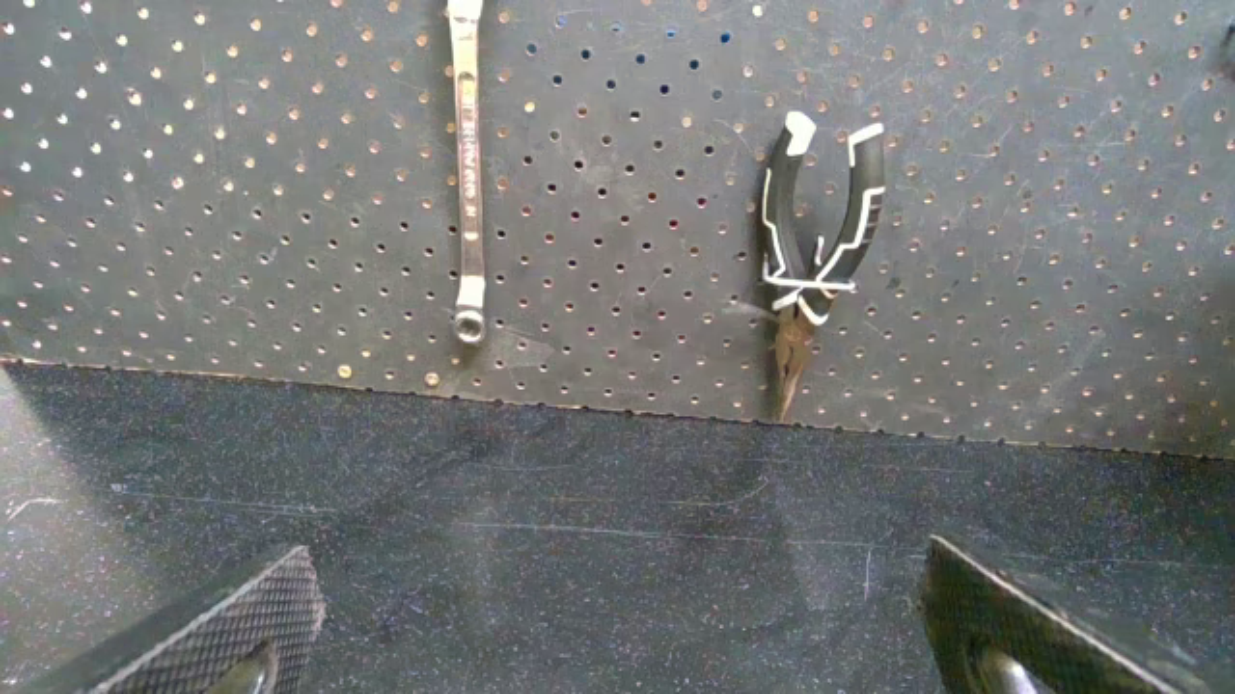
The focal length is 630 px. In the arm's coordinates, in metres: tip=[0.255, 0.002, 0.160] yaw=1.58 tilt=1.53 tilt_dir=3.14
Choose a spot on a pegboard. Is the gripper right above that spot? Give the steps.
Pegboard: at (228, 203)
Going straight down, the gripper lands: below the picture
Error right in the picture: about -0.212 m
Error up in the picture: about 0.246 m
Picture right, in the arm's axes = (cos(yaw), sin(yaw)) = (cos(1.58), sin(1.58)) = (-0.009, 1.000)
Picture up, in the arm's axes = (-sin(yaw), cos(yaw)) = (-1.000, -0.009)
Move = error right * picture right + error up * picture up = -0.212 * (-0.009, 1.000) + 0.246 * (-1.000, -0.009) = (-0.244, -0.214) m
New position = tip + move = (0.255, 0.002) + (-0.244, -0.214) = (0.011, -0.212) m
Distance to move = sqrt((-0.244)^2 + (-0.214)^2) = 0.325 m
Lined up (within 0.02 m)? 0.325 >= 0.02, so no
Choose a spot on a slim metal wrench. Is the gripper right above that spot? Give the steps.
Slim metal wrench: at (473, 243)
Going straight down, the gripper lands: below the picture
Error right in the picture: about -0.081 m
Error up in the picture: about 0.247 m
Picture right, in the arm's axes = (cos(yaw), sin(yaw)) = (cos(1.58), sin(1.58)) = (-0.009, 1.000)
Picture up, in the arm's axes = (-sin(yaw), cos(yaw)) = (-1.000, -0.009)
Move = error right * picture right + error up * picture up = -0.081 * (-0.009, 1.000) + 0.247 * (-1.000, -0.009) = (-0.246, -0.083) m
New position = tip + move = (0.255, 0.002) + (-0.246, -0.083) = (0.009, -0.081) m
Distance to move = sqrt((-0.246)^2 + (-0.083)^2) = 0.260 m
Lined up (within 0.02 m)? 0.260 >= 0.02, so no
